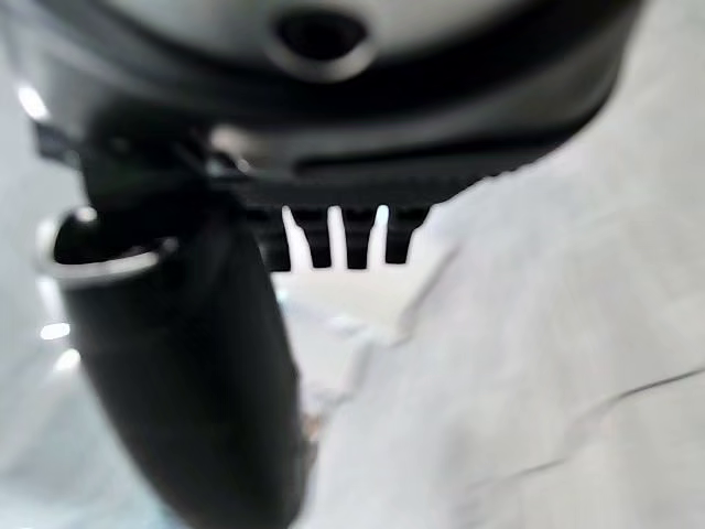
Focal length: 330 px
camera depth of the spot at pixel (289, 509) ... 9.4 cm
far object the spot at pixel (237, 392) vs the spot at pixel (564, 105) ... The spot at pixel (237, 392)
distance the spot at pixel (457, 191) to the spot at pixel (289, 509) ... 9.8 cm
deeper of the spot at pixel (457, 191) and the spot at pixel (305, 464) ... The spot at pixel (305, 464)
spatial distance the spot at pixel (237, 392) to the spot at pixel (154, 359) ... 1.7 cm
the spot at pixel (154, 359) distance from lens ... 6.2 cm
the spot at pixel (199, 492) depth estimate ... 7.9 cm
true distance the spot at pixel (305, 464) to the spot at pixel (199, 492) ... 3.2 cm
